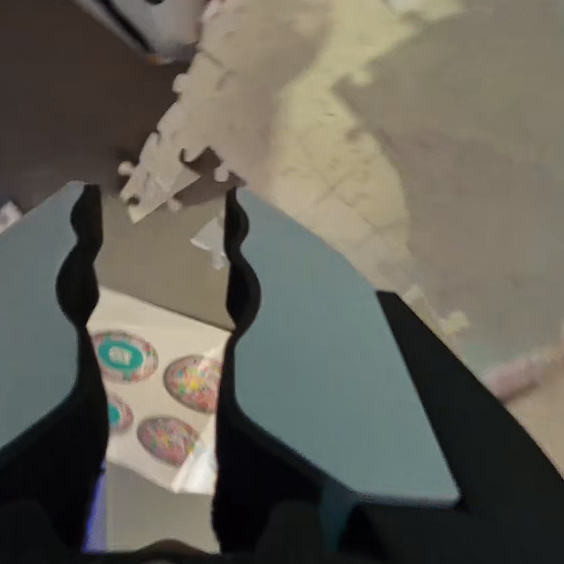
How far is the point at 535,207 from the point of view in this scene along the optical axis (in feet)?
0.36

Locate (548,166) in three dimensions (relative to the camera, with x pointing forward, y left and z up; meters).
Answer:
(0.105, -0.045, 0.021)

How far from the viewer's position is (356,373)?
8.3cm

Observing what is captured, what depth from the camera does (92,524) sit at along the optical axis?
0.33 meters

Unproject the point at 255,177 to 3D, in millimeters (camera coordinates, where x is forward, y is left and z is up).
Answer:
(126, 8, 25)

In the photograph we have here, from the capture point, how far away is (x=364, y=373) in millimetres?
84

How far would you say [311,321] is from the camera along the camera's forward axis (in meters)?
0.09

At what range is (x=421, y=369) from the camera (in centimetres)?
8.6

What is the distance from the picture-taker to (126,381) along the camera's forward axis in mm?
311

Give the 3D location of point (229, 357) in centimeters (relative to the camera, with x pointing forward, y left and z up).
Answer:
(8.1, 0.9, -1.1)

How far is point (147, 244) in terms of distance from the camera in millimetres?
252

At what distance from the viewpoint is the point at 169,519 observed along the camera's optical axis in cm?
40.1
